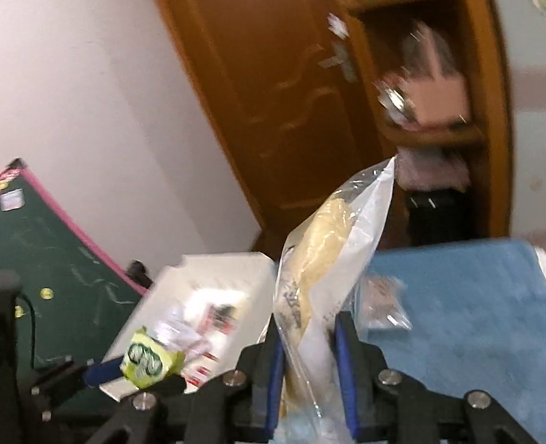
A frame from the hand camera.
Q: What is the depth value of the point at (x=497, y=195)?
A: 65.1 centimeters from the camera.
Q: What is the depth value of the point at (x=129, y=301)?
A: 75.2 centimeters from the camera.
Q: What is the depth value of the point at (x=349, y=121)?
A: 133.8 centimeters from the camera.
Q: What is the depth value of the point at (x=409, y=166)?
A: 105.6 centimeters from the camera.
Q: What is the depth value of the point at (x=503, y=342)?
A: 26.8 centimeters from the camera.
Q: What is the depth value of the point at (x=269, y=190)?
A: 175.4 centimeters from the camera.
